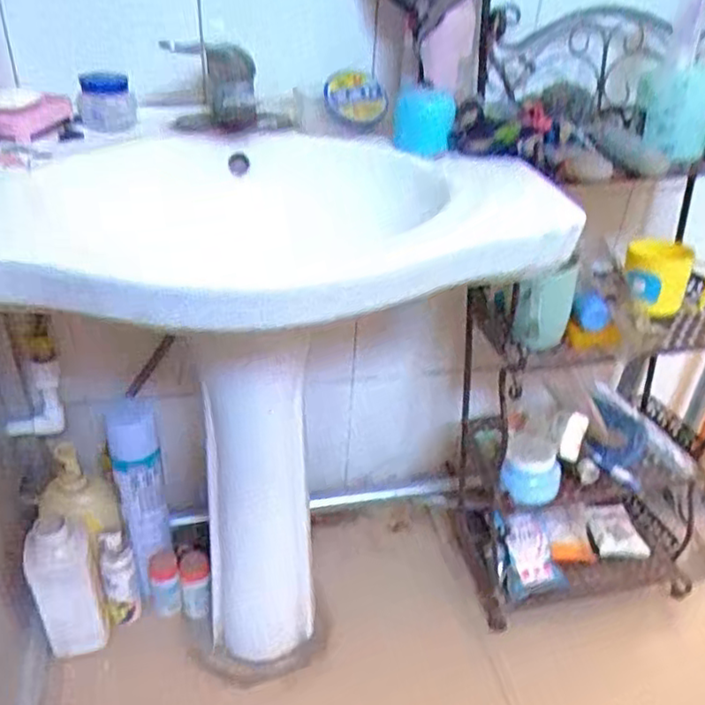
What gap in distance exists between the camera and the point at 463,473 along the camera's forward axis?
116.0 centimetres

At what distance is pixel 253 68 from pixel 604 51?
42.1 cm

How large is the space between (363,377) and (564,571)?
0.426 m

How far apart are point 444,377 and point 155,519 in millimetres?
494

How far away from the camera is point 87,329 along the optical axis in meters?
0.847

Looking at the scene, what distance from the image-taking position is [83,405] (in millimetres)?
938

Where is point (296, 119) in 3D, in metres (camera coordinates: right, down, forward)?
(-0.066, -0.276, 0.800)

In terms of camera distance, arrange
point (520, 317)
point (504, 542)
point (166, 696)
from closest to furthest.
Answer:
1. point (520, 317)
2. point (166, 696)
3. point (504, 542)

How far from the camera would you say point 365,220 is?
3.096ft

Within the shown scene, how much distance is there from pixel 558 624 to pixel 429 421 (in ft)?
1.212

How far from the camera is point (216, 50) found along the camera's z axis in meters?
0.653

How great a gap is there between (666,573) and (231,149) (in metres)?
0.891

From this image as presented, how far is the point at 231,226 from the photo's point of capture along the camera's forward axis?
0.881 m

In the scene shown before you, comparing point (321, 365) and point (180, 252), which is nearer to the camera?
point (180, 252)

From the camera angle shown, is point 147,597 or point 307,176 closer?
point 307,176

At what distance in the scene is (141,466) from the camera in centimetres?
89.0

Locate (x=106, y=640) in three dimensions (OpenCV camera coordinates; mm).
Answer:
(-347, 407, 952)

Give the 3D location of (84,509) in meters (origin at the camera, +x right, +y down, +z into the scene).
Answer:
(-0.369, 0.216, 0.930)

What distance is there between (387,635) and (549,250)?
0.668 m

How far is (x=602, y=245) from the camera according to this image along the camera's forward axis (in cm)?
91.5

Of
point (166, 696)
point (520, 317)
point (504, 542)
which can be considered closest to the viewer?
point (520, 317)

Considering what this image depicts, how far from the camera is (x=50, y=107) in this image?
2.292 feet

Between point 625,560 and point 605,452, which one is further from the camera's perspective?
point 625,560
